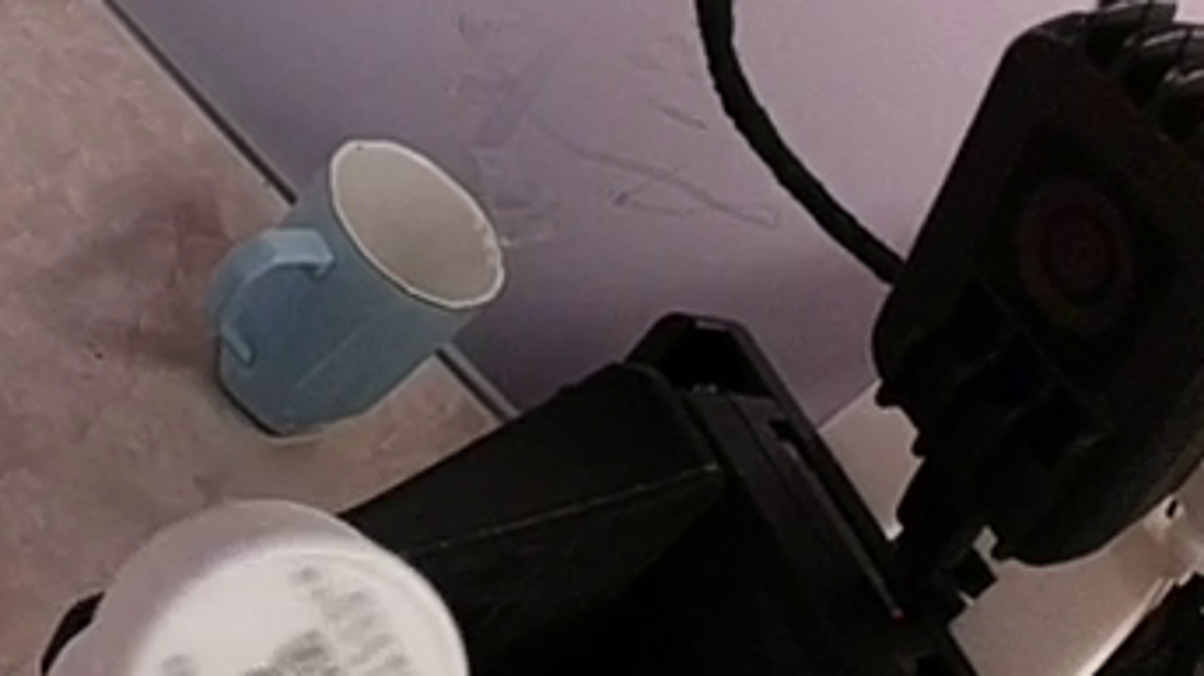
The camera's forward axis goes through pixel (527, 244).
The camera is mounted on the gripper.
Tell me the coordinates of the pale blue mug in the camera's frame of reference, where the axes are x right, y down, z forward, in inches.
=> [-2.2, 0.4, 17.3]
